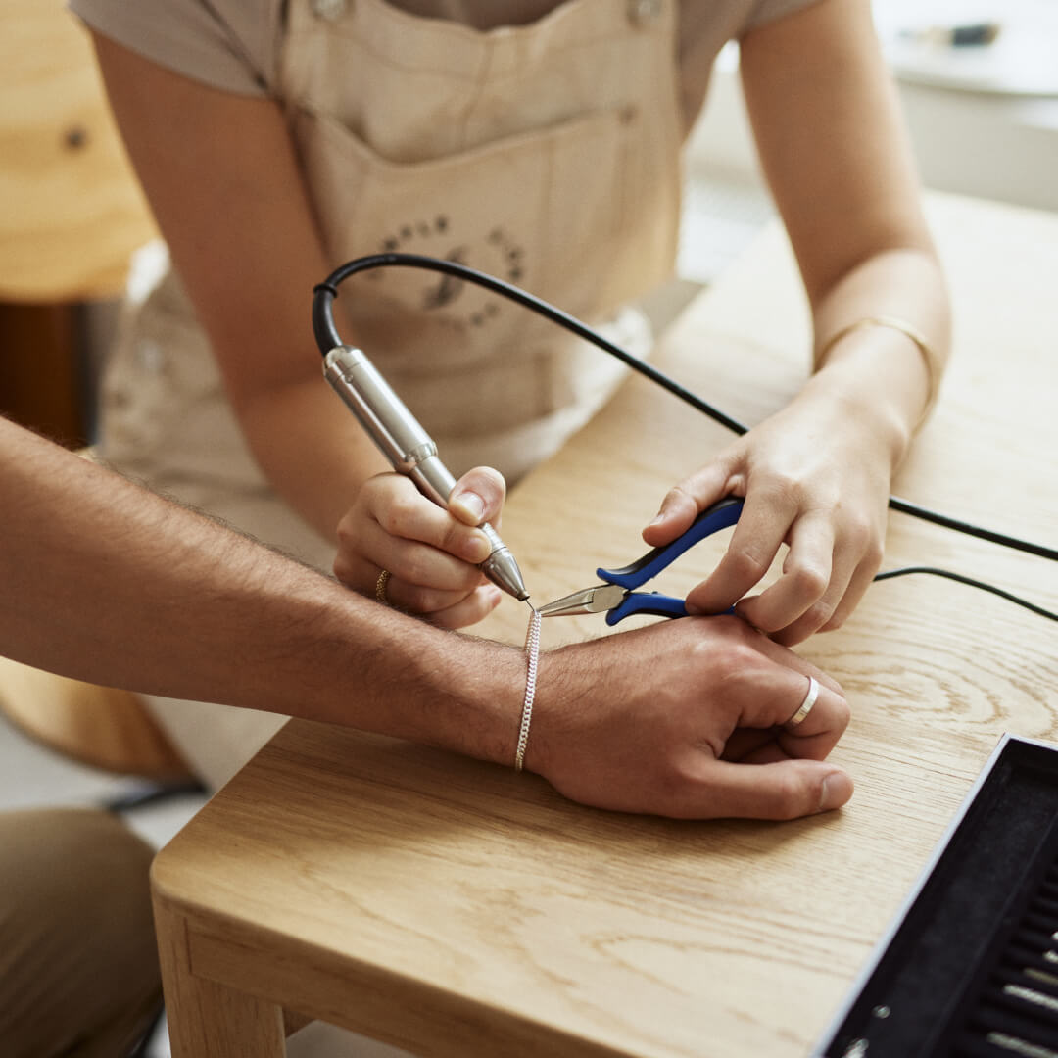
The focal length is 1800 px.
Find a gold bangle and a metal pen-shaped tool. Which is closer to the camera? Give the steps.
Gold bangle: pixel (902, 330), depth ≈ 88.9 cm
Metal pen-shaped tool: pixel (408, 449), depth ≈ 76.7 cm
Depths: 76.7 < 88.9
Closer: metal pen-shaped tool
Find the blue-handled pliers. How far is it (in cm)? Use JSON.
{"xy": [644, 572], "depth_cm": 75.0}
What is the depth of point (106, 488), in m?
0.72
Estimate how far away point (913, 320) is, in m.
0.90
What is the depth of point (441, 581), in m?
0.76
